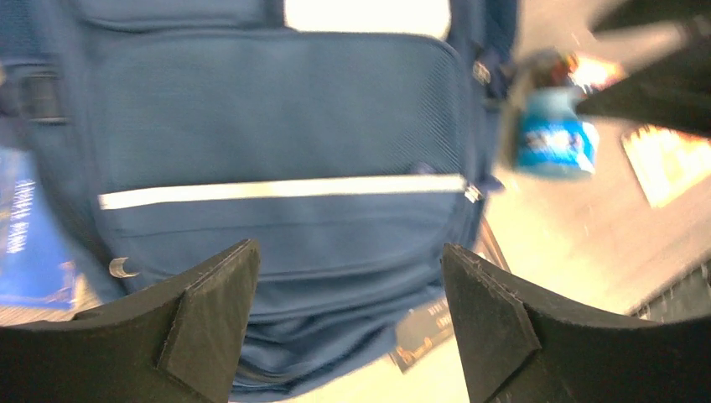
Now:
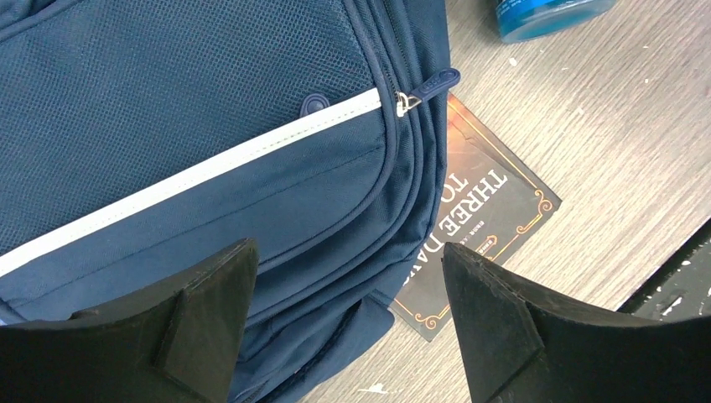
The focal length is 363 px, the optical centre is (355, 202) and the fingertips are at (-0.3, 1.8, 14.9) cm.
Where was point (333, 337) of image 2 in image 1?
[362, 344]
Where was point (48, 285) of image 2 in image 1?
[158, 228]
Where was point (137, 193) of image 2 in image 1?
[258, 183]
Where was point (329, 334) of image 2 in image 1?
[359, 340]
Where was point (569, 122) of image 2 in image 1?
[538, 240]
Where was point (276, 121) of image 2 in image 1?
[390, 169]
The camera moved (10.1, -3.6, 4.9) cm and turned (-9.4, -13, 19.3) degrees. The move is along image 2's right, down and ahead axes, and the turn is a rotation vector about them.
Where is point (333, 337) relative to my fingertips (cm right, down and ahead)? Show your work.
Same point in image 1: (362, 344)
Lens distortion: small
With the camera's turn undone = (362, 344) rotated by (9.4, 13, -19.3) degrees = (480, 260)
Shift in x = 480 - 333 = 147 px
Pixels from centre = 480 - 355 = 125 px
Depth = (focal length * move right - pixels from centre * move ahead) / shift = (363 * 10.1 - 125 * 4.9) / 147 = (3666.3 - 612.5) / 147 = 3053.8 / 147 = 20.8 cm
Right of the camera = (x - centre x) * depth / focal length = (333 - 355) * 20.8 / 363 = -1.3 cm
Down from the camera = (y - centre y) * depth / focal length = (337 - 202) * 20.8 / 363 = 7.7 cm
Offset = (right, down, depth) - fingertips = (-1.3, 7.7, 20.8) - (-0.3, 1.8, 14.9) = (-1.0, 5.9, 5.9) cm
Between the fingers? no
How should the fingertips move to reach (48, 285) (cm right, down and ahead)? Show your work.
Same point in image 1: (158, 228)
Lens distortion: small
With the camera's turn undone = (158, 228) rotated by (9.4, 13, -19.3) degrees = (262, 214)
Shift in x = 262 - 48 = 214 px
Pixels from centre = 262 - 355 = -93 px
Depth = (focal length * move right - pixels from centre * move ahead) / shift = (363 * 10.1 - (-93) * 4.9) / 214 = (3666.3 - (-455.7)) / 214 = 4122 / 214 = 19.3 cm
Right of the camera ≈ -16.6 cm
Down from the camera ≈ 4.5 cm
Offset = (right, down, depth) - fingertips = (-16.6, 4.5, 19.3) - (-0.3, 1.8, 14.9) = (-16.3, 2.7, 4.4) cm
Between the fingers? no
